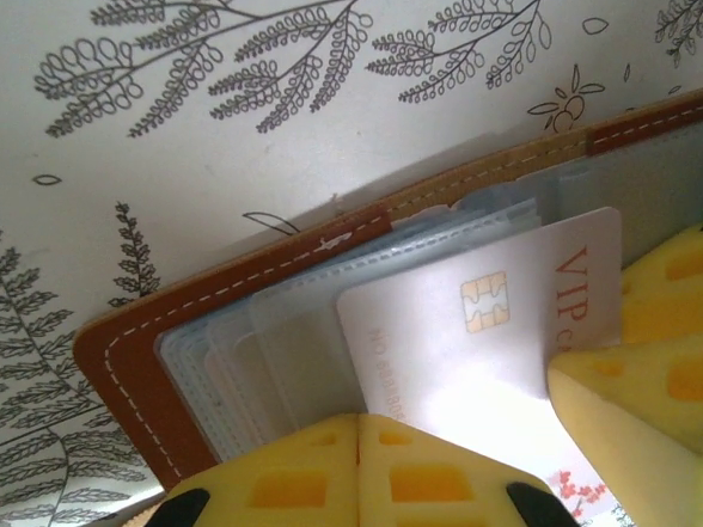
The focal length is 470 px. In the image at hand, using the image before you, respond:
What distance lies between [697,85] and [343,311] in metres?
0.101

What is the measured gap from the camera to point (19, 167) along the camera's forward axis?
64mm

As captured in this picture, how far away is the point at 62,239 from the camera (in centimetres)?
6.9

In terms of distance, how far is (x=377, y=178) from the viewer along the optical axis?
86 millimetres

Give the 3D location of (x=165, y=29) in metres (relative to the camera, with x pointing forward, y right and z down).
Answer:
(0.065, -0.026, -0.033)

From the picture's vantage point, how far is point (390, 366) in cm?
8.7

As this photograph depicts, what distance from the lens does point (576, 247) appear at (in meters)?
0.086

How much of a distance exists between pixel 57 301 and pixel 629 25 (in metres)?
0.119

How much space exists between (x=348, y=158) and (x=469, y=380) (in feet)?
0.161

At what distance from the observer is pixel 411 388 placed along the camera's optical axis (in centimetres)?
9.0

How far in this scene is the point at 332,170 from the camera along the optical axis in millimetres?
82

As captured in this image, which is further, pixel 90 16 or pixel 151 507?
pixel 151 507

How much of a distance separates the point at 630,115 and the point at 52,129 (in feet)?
0.346

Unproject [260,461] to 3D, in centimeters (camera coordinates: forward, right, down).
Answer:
(7.1, -1.4, 3.0)

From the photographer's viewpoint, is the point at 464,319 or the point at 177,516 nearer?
the point at 177,516

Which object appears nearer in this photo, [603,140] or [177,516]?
[177,516]

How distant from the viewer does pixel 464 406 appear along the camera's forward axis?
0.094m

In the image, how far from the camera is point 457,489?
2.70 inches

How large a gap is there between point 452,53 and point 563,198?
3.5cm

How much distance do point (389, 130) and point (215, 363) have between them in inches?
2.00

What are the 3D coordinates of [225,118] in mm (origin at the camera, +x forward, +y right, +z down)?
(72, -20, -22)
